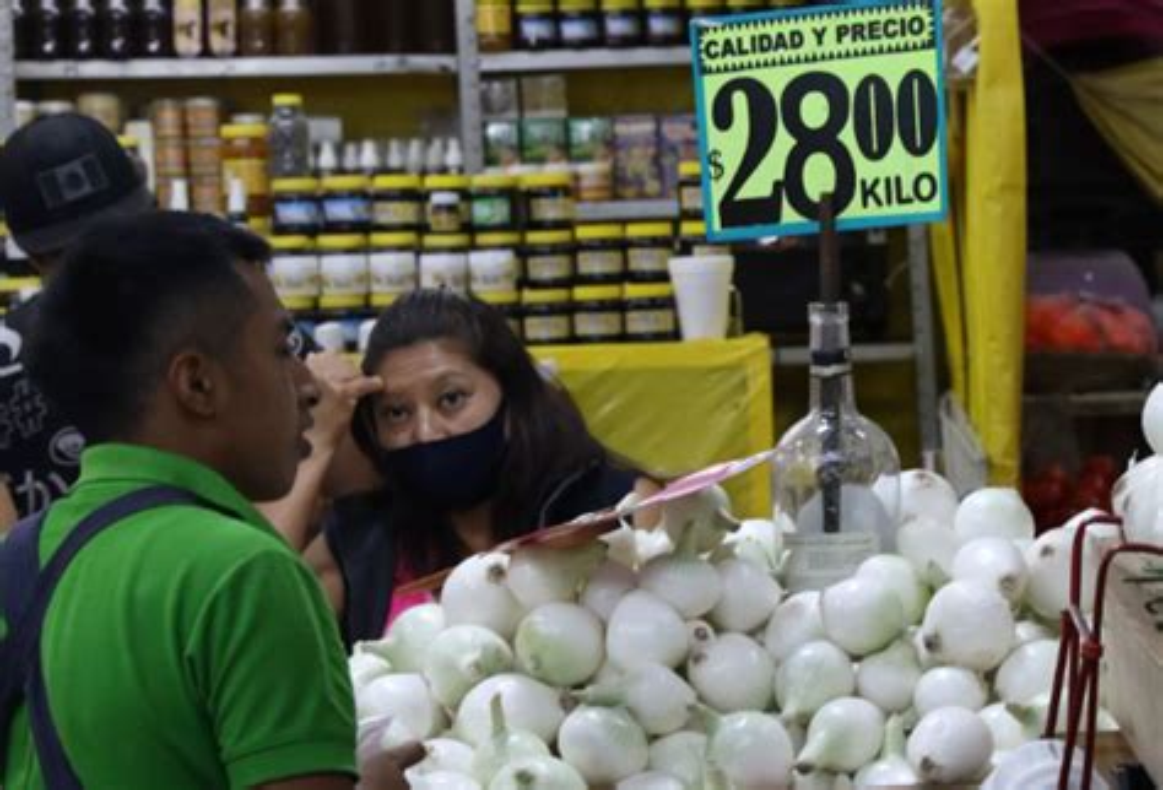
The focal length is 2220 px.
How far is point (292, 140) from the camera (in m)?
5.840
